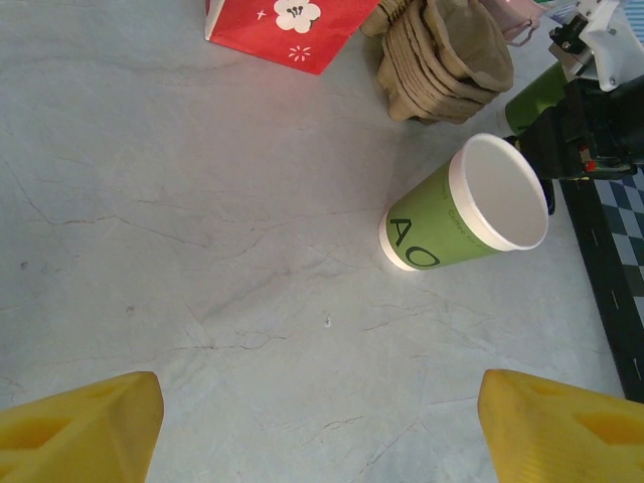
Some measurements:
Query: If I poke the cup on its left side, will it slide toward the centre of the photo?
A: no
B: yes
Result: A
Query: If you pull the cup toward the centre of the photo, on which side of it are you, left or right?
A: right
B: left
Result: B
